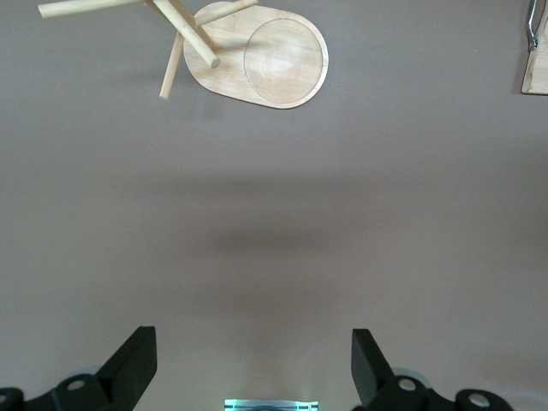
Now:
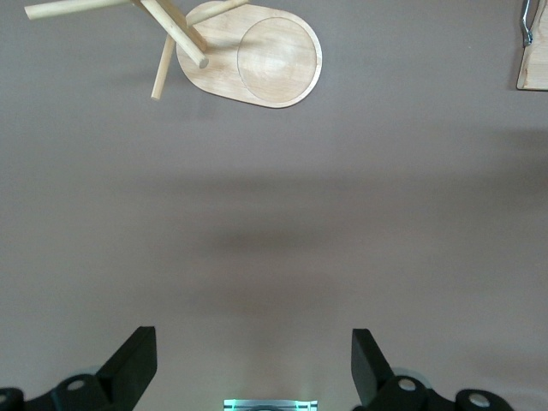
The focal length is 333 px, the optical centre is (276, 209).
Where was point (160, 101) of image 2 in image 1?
[168, 100]
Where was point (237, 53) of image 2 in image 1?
[244, 54]
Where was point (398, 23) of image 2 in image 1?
[404, 26]
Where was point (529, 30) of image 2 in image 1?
[535, 34]
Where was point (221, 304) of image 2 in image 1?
[223, 304]
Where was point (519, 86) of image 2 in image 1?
[524, 90]
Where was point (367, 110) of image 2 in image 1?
[372, 112]
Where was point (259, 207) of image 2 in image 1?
[263, 207]
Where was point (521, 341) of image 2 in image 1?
[522, 344]
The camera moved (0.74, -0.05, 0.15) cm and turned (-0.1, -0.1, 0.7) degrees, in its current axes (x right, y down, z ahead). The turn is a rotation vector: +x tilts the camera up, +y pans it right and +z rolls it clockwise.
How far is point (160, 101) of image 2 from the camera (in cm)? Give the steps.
Match in image 1: (168, 100)
Lens distortion: small
Without the rotation = (168, 100) rotated by (0.1, 0.1, -0.7) degrees = (167, 101)
Disparity in x = 167 − 160 = 7 px, too small to triangulate
Depth by eye ≈ 51.2 cm
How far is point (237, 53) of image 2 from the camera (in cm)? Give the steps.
Match in image 1: (244, 54)
Lens distortion: small
Without the rotation = (244, 54) rotated by (0.1, 0.1, -0.7) degrees = (243, 54)
Disparity in x = 243 − 237 = 6 px, too small to triangulate
Depth by eye ≈ 48.5 cm
